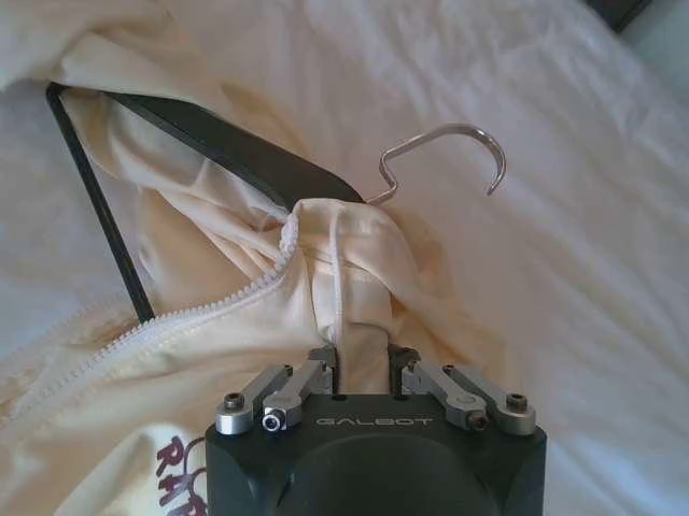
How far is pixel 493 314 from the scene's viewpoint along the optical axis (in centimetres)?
36.5

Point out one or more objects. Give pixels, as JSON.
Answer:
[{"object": "clothes hanger", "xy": [215, 145]}]

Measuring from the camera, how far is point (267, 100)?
38.1 cm

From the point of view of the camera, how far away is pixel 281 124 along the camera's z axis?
0.368 metres

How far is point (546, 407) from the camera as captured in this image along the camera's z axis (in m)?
0.325
